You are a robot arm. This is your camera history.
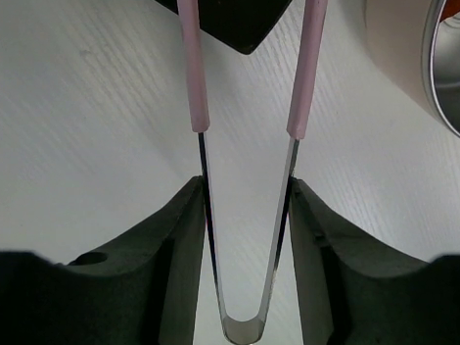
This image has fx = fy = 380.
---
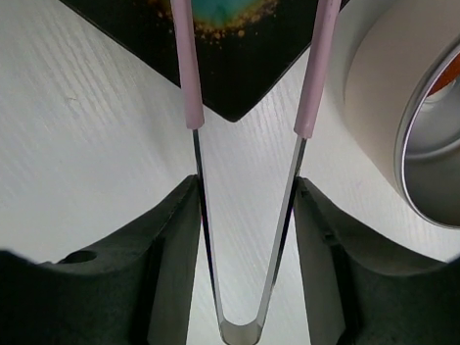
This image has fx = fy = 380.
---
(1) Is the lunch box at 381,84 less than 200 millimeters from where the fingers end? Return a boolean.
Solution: true
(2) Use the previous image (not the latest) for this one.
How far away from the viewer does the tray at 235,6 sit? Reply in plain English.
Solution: Its depth is about 159 millimeters.
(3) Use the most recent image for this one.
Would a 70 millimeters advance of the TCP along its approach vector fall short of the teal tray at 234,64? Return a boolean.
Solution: false
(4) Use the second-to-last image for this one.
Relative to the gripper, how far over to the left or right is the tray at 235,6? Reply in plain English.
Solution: 7 millimeters left to line up with the tray at 235,6.
